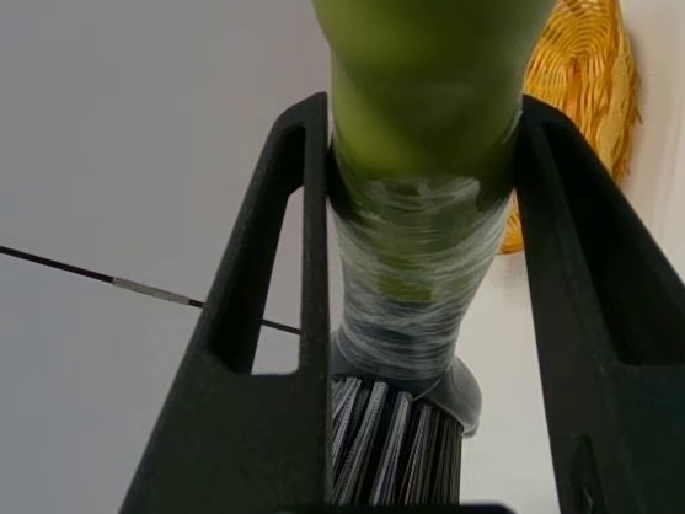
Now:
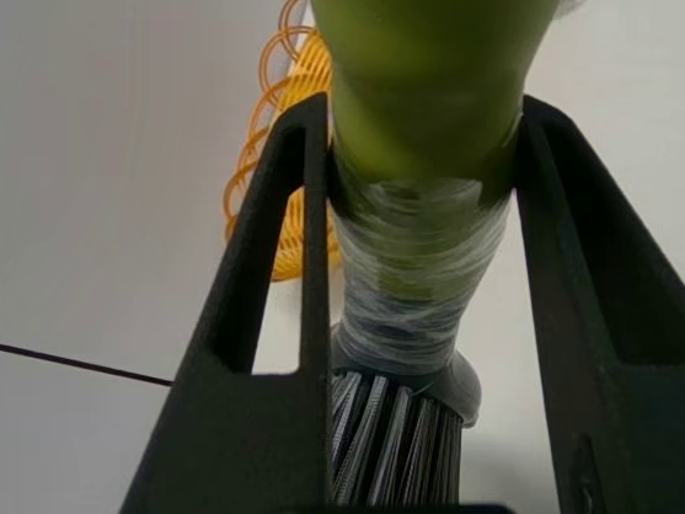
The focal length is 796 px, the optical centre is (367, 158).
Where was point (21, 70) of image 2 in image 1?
[257, 69]
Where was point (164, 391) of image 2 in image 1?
hidden
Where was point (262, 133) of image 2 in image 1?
hidden
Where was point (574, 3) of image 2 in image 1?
out of view
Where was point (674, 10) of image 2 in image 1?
out of view
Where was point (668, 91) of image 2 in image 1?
out of view
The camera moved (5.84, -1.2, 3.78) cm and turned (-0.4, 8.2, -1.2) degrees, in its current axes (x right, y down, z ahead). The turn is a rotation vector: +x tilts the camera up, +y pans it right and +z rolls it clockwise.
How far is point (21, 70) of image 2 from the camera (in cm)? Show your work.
Same point in image 1: (257, 69)
Lens distortion: small
Without the rotation = (257, 69) rotated by (0.4, -8.2, 1.2) degrees = (140, 57)
Shift in x = 140 − 21 = 119 px
Pixels from centre = 140 − 367 = -227 px
Depth = (focal length × move right − pixels from centre × move ahead) / shift = (796 × 5.84 − (-227) × 3.78) / 119 = (4648.64 − (-858.06)) / 119 = 5506.7 / 119 = 46.3 cm
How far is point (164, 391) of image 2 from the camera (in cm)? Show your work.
Same point in image 1: hidden, so can't triangulate
Depth by eye ≈ 49.5 cm
